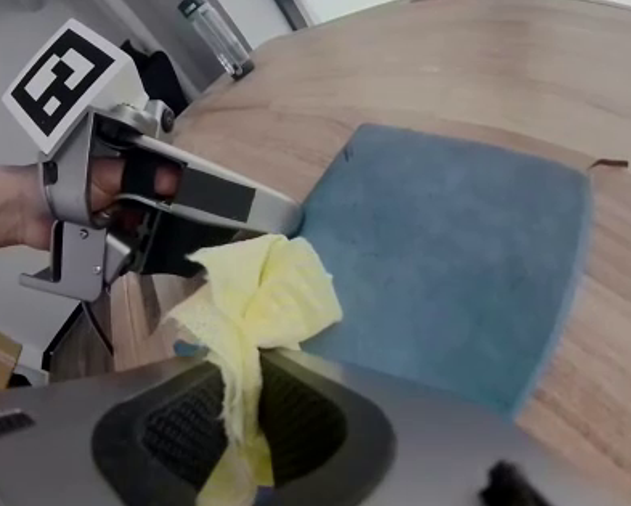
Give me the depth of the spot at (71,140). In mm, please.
Approximately 66 mm

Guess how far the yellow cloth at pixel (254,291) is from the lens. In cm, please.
Approximately 11.0 cm

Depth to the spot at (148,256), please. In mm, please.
Approximately 148 mm

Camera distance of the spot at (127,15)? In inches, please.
Approximately 27.8 in

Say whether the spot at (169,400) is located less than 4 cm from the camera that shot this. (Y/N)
N

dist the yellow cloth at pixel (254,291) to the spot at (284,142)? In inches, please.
Approximately 7.3 in

